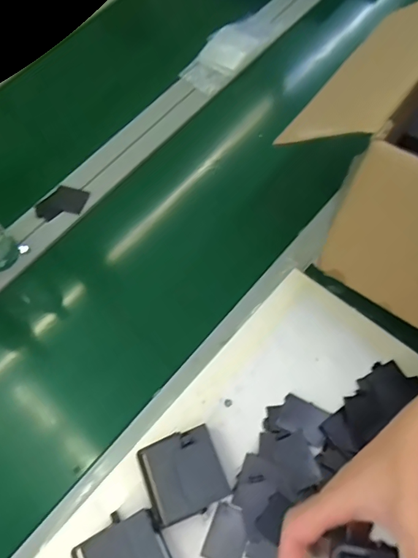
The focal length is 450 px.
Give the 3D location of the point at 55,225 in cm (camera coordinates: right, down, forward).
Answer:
(-25.2, -8.7, 73.3)

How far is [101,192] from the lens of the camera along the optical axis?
0.771m

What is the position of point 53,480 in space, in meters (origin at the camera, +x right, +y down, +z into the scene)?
(-0.576, 0.747, 1.657)

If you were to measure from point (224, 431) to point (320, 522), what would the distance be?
28.7 cm

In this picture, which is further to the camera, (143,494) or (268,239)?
(268,239)

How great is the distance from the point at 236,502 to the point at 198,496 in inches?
1.89

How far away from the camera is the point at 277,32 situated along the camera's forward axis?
870 mm

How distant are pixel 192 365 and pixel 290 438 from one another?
157 mm

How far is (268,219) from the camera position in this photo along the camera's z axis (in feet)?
3.336

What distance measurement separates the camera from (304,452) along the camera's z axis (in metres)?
0.539

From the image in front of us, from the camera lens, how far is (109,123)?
1.077 m

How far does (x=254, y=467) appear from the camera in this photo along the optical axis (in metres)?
0.532

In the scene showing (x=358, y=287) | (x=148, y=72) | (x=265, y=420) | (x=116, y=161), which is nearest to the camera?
(x=358, y=287)

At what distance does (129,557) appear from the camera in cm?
48.9

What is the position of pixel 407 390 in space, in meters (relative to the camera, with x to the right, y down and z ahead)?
(0.252, 0.141, 0.567)

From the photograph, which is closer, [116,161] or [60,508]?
[60,508]

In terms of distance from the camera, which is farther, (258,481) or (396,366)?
(396,366)

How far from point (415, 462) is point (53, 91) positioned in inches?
40.66

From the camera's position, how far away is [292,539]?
0.299m

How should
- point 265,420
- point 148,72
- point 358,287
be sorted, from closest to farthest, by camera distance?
point 358,287, point 265,420, point 148,72

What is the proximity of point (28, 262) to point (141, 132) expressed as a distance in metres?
0.307

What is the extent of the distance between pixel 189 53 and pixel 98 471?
867 millimetres

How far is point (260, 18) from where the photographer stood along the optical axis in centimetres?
91.6
